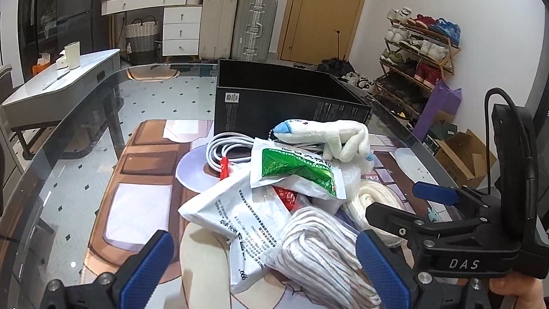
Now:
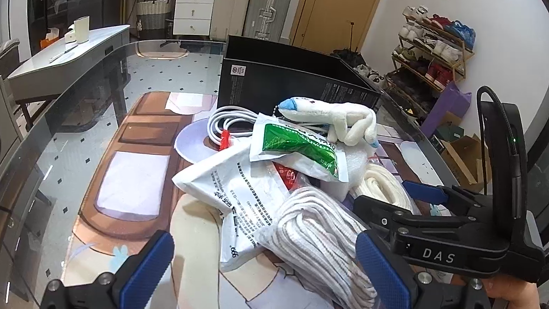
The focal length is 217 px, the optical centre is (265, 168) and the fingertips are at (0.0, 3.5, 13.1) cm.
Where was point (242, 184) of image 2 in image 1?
[245, 210]
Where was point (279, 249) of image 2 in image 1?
[285, 268]
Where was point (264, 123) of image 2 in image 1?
[261, 148]
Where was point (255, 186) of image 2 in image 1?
[258, 211]
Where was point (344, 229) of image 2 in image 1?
[345, 244]
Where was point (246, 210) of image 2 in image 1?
[250, 234]
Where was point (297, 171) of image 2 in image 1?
[296, 192]
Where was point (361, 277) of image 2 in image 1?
[365, 287]
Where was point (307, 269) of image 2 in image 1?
[313, 285]
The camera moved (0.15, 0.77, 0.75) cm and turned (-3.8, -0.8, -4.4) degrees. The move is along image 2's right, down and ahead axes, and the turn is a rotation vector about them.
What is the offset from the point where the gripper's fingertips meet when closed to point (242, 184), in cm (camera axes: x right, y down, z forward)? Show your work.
Same point in image 1: (245, 210)
Lens distortion: small
Corrected for the turn = (245, 210) rotated by (3.8, 0.8, 4.4) degrees = (246, 194)
Shift in y = 194 - 184 = 10 px
Pixels from centre = 194 - 168 = 26 px
Depth = (focal length * move down - pixels from centre * move ahead) / shift = (217 * 0.77 - 26 * 0.75) / 10 = (167.09 - 19.5) / 10 = 147.59 / 10 = 14.8 cm
Right of the camera = (x - centre x) * depth / focal length = (242 - 265) * 14.8 / 217 = -1.6 cm
Down from the camera = (y - centre y) * depth / focal length = (184 - 168) * 14.8 / 217 = 1.1 cm
From the fingertips = (right, down, depth) - fingertips = (-1.6, 1.1, 14.8) - (0.0, 3.5, 13.1) = (-1.6, -2.4, 1.7) cm
Between the fingers? no
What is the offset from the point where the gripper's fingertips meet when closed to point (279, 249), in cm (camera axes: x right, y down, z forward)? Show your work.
Same point in image 1: (285, 268)
Lens distortion: small
Corrected for the turn = (285, 268) rotated by (3.8, 0.8, 4.4) degrees = (280, 252)
Shift in y = 252 - 249 = 3 px, too small to triangulate
Estimated depth ~ 12.0 cm
Right of the camera ~ 0.8 cm
Down from the camera ~ 4.7 cm
From the fingertips = (right, down, depth) - fingertips = (0.8, 4.7, 12.0) - (0.0, 3.5, 13.1) = (0.8, 1.2, -1.1) cm
Between the fingers? yes
